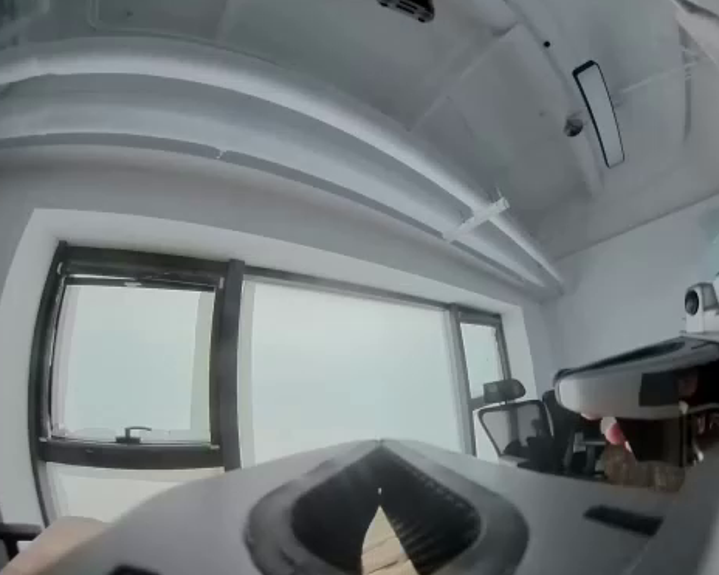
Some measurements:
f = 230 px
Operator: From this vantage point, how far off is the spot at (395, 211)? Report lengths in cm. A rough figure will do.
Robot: 121 centimetres
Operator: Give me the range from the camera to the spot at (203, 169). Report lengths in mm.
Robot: 870 millimetres
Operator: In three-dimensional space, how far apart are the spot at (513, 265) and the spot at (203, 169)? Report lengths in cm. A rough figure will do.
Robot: 218 centimetres
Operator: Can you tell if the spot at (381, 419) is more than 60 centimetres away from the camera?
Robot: yes
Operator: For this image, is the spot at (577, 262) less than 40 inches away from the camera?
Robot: no
